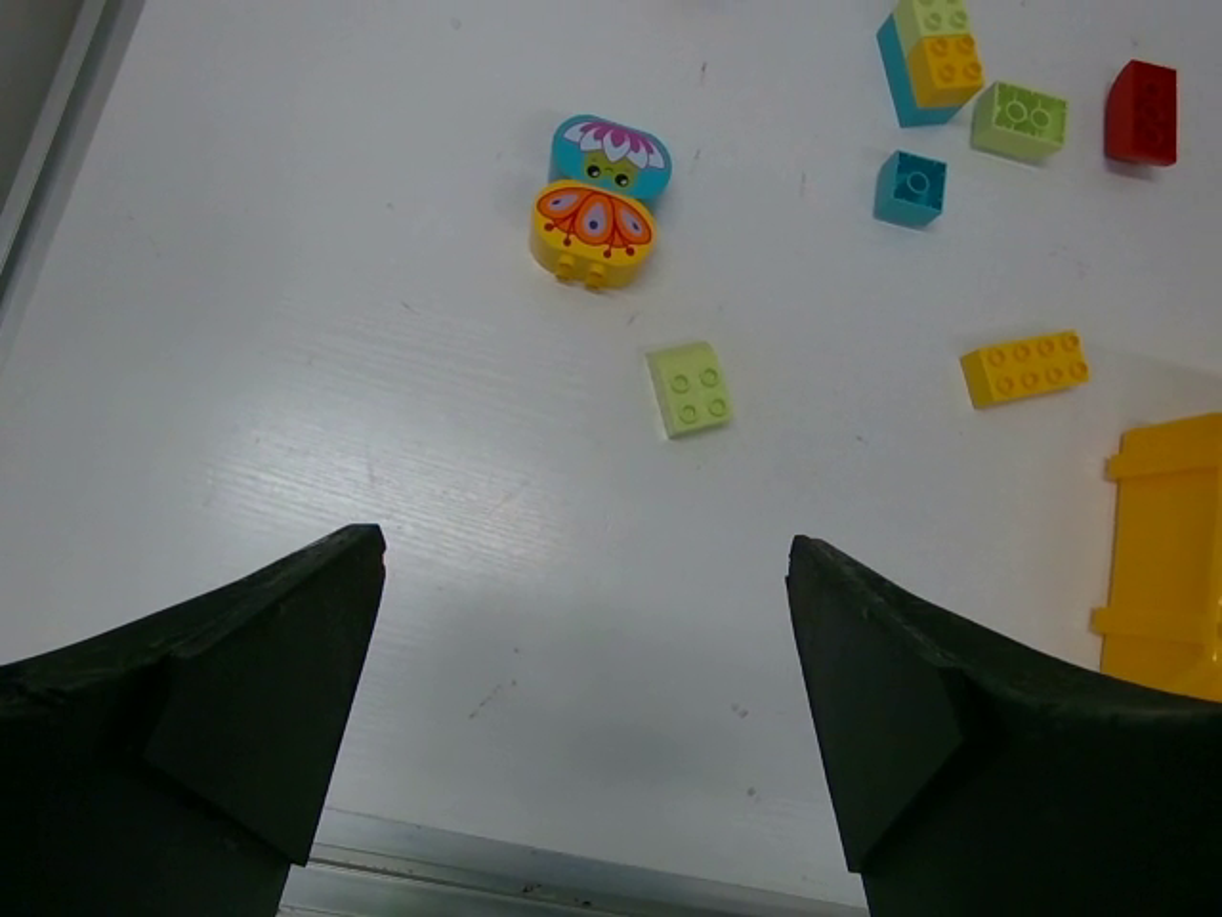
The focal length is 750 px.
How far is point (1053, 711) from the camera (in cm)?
6.2
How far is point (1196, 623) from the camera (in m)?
0.35
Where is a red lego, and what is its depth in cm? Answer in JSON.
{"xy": [1142, 109], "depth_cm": 45.2}
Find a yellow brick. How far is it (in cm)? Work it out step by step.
Position in the image: (1012, 371)
Opposite edges: (967, 381), (1083, 355)
Span in pixels = √((1083 − 967)² + (381 − 355)²) = 119 px
True span ≈ 6.8 cm
Distance from the camera = focal length × true span / span in pixels = 750 × 6.8 / 119 = 42.9 cm
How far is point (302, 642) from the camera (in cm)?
11.3
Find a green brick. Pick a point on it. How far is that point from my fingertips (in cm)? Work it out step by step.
Where the fingertips would meet: pixel (580, 549), depth ≈ 14.9 cm
Green brick: pixel (694, 400), depth ≈ 38.3 cm
Forward = object depth − fingertip depth = 38.3 − 14.9 = 23.4 cm
Right of the fingertips ≈ 4.8 cm
Down from the fingertips ≈ -5.0 cm
Total distance = √(forward² + right² + down²) = √(23.4² + 4.8² + (-5.0)²) = 24.4 cm
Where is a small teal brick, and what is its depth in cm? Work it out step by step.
Position in the image: (909, 195)
Opposite edges: (904, 224), (918, 156)
Span in pixels = √((918 − 904)² + (224 − 156)²) = 69 px
True span ≈ 3.9 cm
Distance from the camera = focal length × true span / span in pixels = 750 × 3.9 / 69 = 42.4 cm
